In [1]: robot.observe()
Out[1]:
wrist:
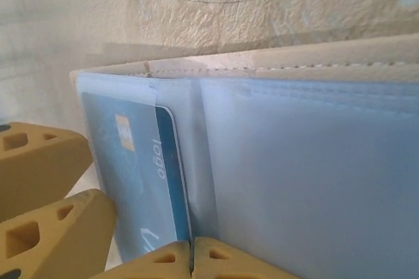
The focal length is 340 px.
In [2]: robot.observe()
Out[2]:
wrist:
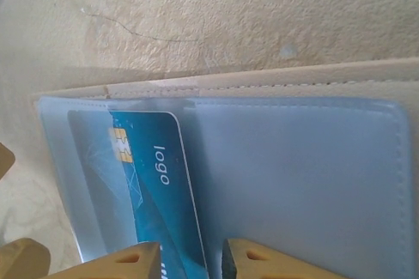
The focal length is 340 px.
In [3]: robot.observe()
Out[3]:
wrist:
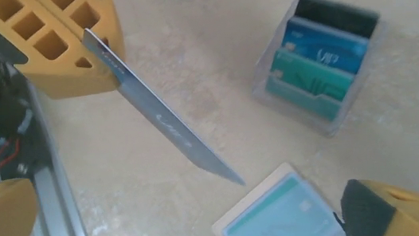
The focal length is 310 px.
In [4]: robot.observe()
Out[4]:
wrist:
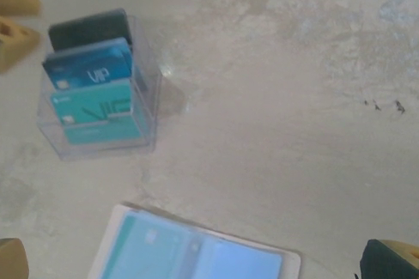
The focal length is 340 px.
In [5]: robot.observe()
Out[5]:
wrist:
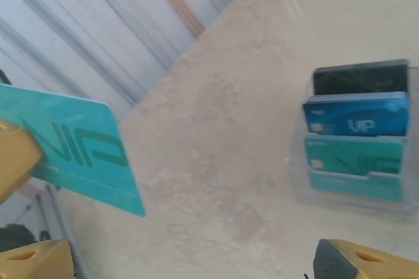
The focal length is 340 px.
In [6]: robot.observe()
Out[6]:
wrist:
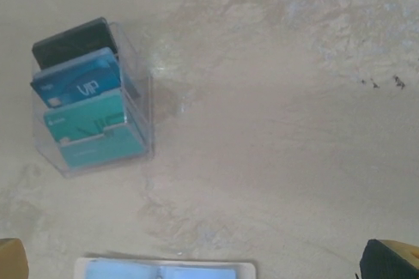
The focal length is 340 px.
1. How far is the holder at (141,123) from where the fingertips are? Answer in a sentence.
The separation between the fingertips and the holder at (141,123) measures 228 millimeters.
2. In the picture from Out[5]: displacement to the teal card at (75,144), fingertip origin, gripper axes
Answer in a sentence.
The three-part move needed to put the fingertips on the teal card at (75,144) is 47 millimeters left, 9 millimeters up and 47 millimeters forward.
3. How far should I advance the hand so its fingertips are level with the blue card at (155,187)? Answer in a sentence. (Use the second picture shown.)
The fingertips would draw even with the blue card at (155,187) after a forward move of 10 millimeters.
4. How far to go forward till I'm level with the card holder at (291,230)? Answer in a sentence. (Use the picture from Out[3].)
Projected onto the approach axis, the distance from the fingertips to the card holder at (291,230) comes to 134 millimeters.
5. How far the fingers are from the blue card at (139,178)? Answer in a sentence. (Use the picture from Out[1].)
Distance from the claw tips to the blue card at (139,178) is estimated at 28 millimeters.
